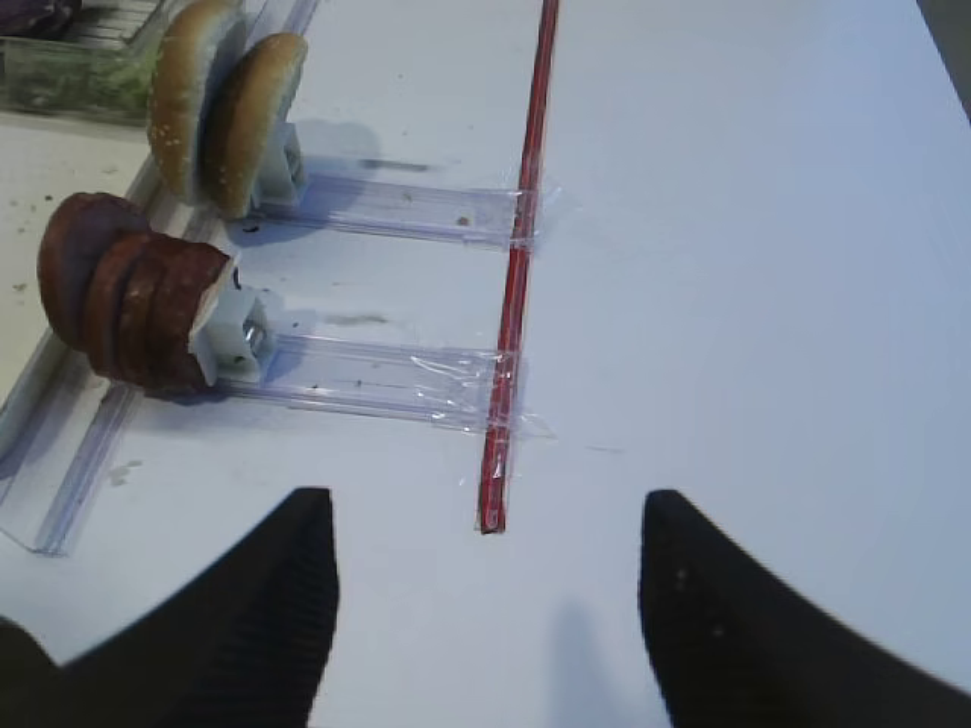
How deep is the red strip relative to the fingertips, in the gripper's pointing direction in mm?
335 mm in the pointing direction.
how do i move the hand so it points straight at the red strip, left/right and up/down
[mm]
The move is 27 mm right and 10 mm up.
